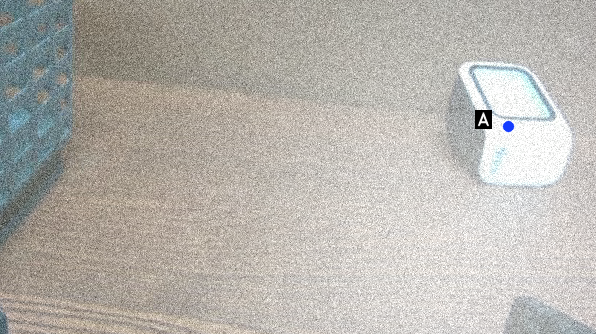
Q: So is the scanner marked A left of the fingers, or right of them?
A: right
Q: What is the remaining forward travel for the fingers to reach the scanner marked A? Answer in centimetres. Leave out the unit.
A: 34.3
